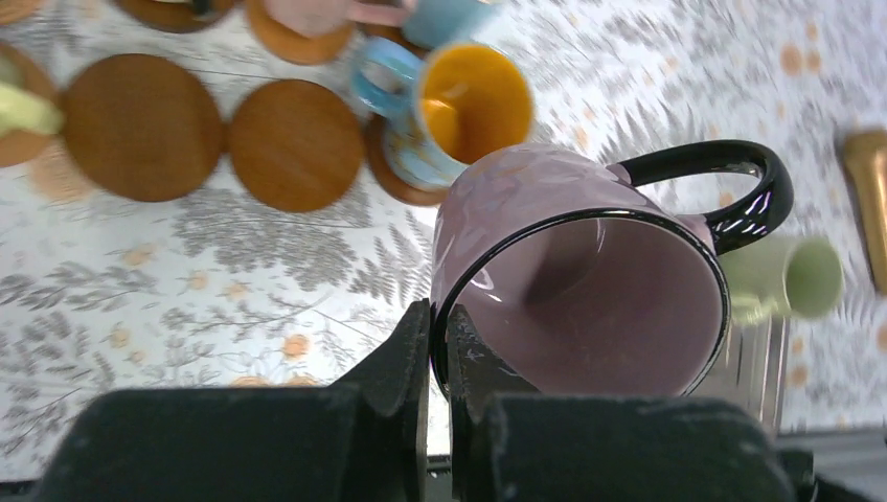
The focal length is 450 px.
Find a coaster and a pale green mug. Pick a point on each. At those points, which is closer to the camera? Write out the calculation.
Coaster: pixel (142, 131), depth ≈ 33.2 cm
Pale green mug: pixel (783, 272), depth ≈ 43.7 cm
Comparison: 33.2 < 43.7
Closer: coaster
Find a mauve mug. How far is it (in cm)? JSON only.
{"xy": [581, 272], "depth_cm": 18.1}
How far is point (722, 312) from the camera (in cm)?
13.0
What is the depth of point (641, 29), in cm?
48.8
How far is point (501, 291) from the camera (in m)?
0.188
